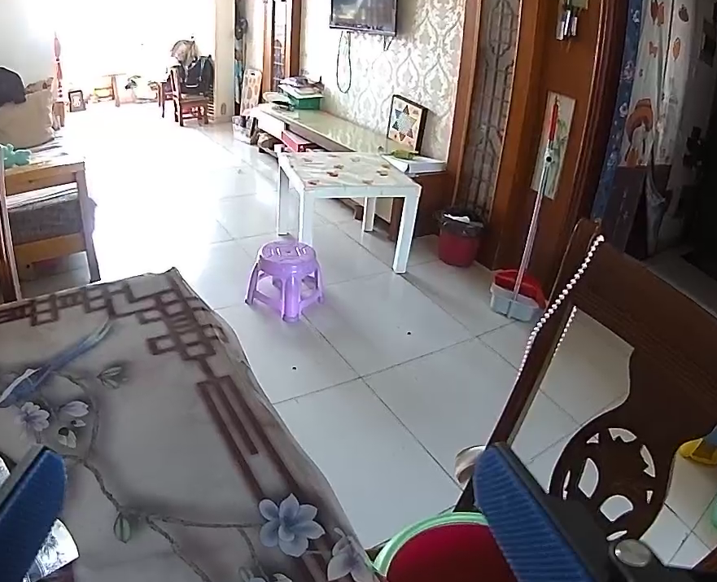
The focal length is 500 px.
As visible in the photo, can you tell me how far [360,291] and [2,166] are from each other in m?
1.688

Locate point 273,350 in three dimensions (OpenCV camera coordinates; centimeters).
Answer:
(-30.5, 21.5, 178.9)

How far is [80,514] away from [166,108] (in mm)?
5091

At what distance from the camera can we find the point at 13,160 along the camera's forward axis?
6.543ft

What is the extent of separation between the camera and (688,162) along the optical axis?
288.8cm

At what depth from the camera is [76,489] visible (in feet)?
1.280

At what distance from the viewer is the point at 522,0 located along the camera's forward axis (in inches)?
76.21

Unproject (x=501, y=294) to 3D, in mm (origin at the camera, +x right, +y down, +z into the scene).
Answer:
(645, 11, 2185)

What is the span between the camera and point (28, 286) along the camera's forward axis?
6.134ft

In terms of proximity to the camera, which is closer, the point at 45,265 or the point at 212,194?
the point at 45,265

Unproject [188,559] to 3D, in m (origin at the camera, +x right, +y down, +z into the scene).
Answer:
(-0.135, 0.226, 0.358)

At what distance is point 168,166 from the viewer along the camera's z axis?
11.379ft

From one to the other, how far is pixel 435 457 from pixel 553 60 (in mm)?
1772

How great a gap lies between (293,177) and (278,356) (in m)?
0.836

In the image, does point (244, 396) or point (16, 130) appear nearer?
point (244, 396)

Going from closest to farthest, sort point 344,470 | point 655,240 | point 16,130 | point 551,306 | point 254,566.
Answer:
point 254,566, point 551,306, point 344,470, point 16,130, point 655,240

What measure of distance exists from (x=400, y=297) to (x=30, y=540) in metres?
2.157

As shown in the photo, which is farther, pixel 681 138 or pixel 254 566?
pixel 681 138

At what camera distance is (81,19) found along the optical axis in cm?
390.0

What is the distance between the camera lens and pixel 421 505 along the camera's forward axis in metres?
1.286

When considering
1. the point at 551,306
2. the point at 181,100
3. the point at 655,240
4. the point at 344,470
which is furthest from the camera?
the point at 181,100

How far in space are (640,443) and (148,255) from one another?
7.389ft

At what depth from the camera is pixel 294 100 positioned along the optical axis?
363.6 centimetres
